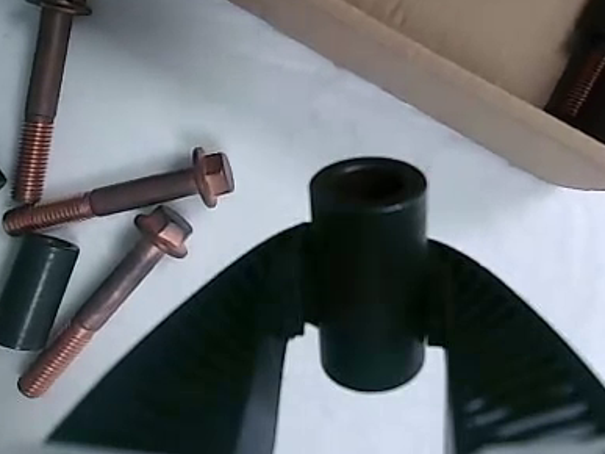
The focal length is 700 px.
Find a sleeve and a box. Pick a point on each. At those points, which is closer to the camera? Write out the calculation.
Sleeve: pixel (369, 248), depth ≈ 11.8 cm
Box: pixel (349, 41), depth ≈ 21.5 cm
Depths: 11.8 < 21.5
Answer: sleeve
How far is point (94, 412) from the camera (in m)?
0.087
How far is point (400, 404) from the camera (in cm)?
24.9
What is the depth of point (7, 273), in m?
0.233
